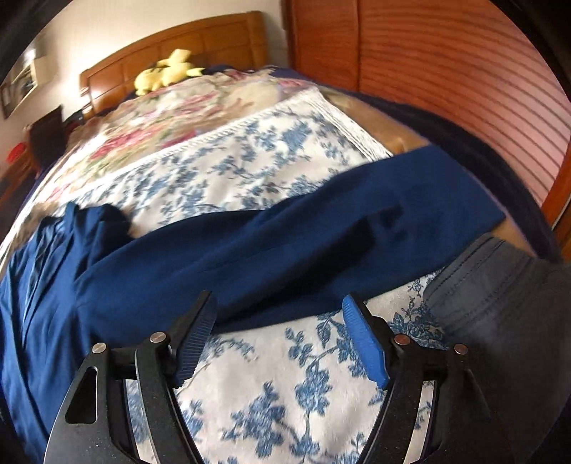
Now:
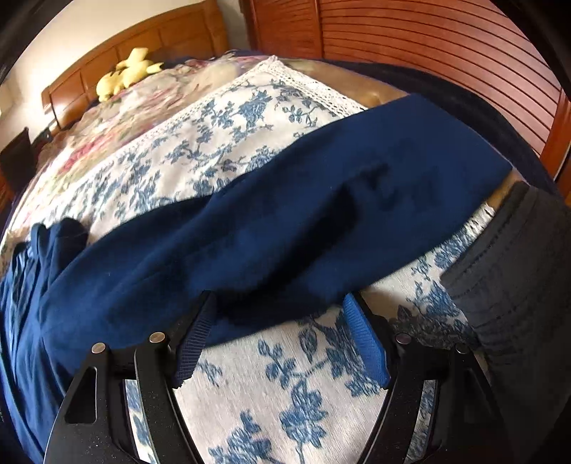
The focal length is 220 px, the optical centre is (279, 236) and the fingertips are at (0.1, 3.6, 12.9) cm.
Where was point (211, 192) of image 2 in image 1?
[257, 208]
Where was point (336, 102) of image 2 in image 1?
[366, 145]
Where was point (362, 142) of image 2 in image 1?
[384, 186]
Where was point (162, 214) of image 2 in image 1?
[214, 221]
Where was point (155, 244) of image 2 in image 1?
[211, 245]
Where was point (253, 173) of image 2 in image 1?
[294, 202]
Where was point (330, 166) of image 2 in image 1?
[357, 204]
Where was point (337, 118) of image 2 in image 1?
[366, 161]
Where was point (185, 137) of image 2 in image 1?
[230, 153]
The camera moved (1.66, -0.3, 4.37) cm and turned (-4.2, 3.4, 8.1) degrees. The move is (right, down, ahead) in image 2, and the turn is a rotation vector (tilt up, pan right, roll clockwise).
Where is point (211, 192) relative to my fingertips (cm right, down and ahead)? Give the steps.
Same point in image 1: (257, 208)
Lens distortion: too large to triangulate
Estimated depth ≈ 18.6 cm
Right of the camera ≈ -6.0 cm
Down from the camera ≈ -3.9 cm
From the fingertips = (right, down, depth) - fingertips = (-6.0, -3.9, 18.6) - (0.1, 3.6, 12.9) = (-6.1, -7.5, 5.7) cm
Between the fingers? no
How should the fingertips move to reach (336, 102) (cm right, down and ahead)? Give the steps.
Same point in image 1: (366, 145)
Lens distortion: too large to triangulate
Estimated depth ≈ 20.8 cm
Right of the camera ≈ 6.4 cm
Down from the camera ≈ -15.0 cm
From the fingertips = (right, down, depth) - fingertips = (6.4, -15.0, 20.8) - (0.1, 3.6, 12.9) = (6.3, -18.6, 7.9) cm
Between the fingers? no
